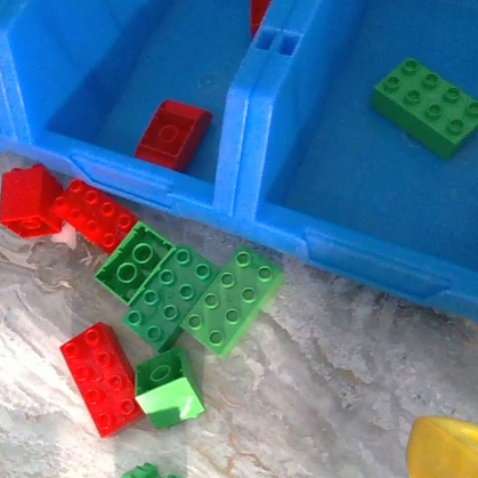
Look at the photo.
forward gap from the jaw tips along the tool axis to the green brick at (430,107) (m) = 0.221
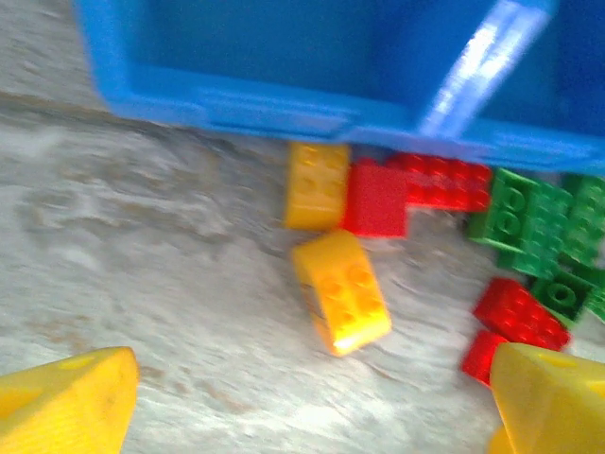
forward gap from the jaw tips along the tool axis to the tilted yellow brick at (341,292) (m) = 0.087
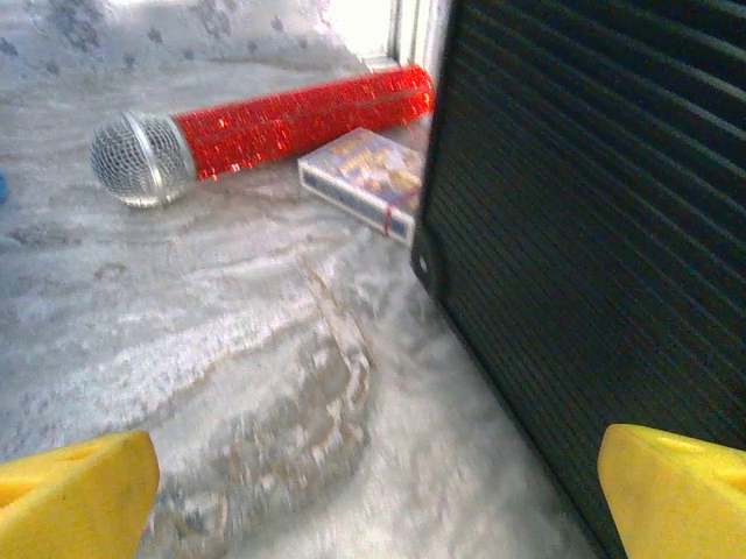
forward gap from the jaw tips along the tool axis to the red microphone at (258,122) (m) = 0.218
